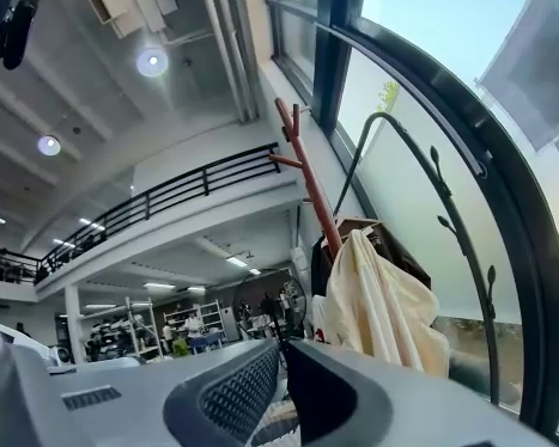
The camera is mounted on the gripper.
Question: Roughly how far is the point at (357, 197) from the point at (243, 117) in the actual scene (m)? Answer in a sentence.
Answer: Taking depth into account, the point at (357, 197) and the point at (243, 117) are 3.417 meters apart.

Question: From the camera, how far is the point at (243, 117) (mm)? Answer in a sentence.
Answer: Seen from the camera, the point at (243, 117) lies at a depth of 3734 millimeters.

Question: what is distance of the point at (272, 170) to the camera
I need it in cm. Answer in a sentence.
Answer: From where the picture was taken, the point at (272, 170) is about 317.7 centimeters away.

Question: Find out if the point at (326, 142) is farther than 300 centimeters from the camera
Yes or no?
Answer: no

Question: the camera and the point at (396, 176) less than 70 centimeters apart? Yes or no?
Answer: no

